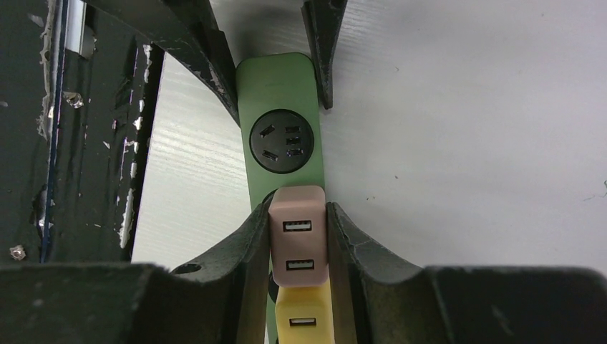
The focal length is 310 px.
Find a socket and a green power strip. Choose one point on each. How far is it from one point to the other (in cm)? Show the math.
Socket: pixel (281, 137), depth ≈ 17.4 cm
Green power strip: pixel (275, 78), depth ≈ 17.2 cm
Difference across the image ≈ 3.3 cm
Depth difference = 17.4 − 17.2 = 0.2 cm
Straight-line distance = √(difference across the image² + depth difference²) = √(3.3² + 0.2²) = 3.3 cm
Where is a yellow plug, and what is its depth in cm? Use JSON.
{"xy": [304, 311], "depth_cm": 14.6}
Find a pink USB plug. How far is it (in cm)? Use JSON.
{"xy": [298, 207], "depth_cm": 13.4}
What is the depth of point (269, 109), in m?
0.177
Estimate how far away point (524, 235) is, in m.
0.214
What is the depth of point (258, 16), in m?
0.198
